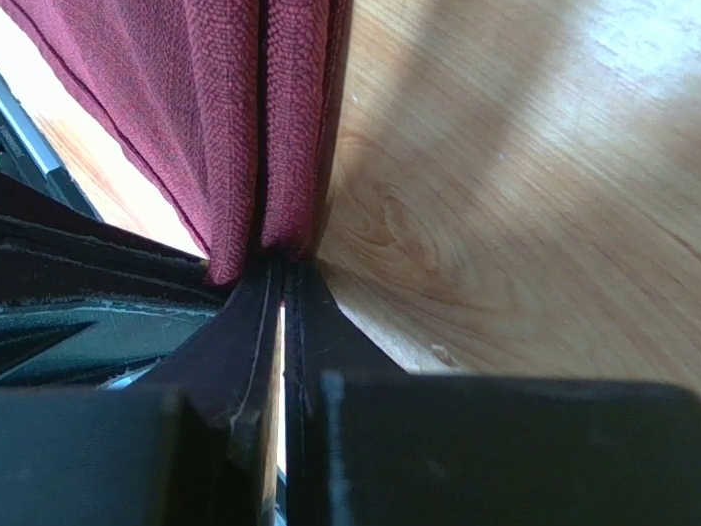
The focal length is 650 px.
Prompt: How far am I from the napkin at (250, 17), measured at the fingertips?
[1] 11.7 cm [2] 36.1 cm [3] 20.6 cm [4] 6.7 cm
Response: 4

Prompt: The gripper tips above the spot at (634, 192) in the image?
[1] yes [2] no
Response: 2

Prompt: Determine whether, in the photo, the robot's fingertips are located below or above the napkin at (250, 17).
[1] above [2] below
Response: 2

